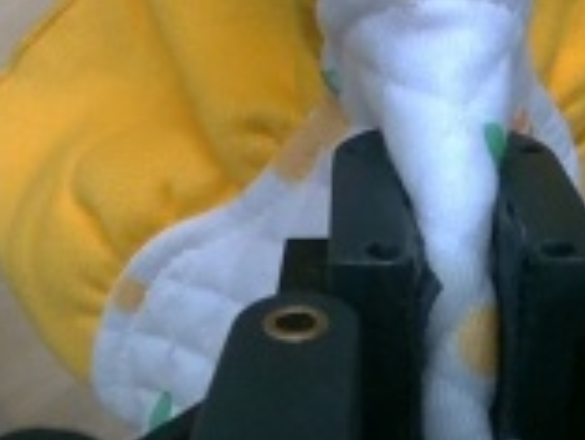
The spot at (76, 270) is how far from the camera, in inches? 7 in
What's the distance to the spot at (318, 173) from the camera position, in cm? 12 cm
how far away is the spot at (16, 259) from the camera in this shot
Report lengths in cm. 18 cm
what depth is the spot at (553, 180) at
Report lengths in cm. 9 cm
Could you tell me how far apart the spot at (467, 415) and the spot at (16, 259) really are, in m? 0.13 m
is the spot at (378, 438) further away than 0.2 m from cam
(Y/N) N
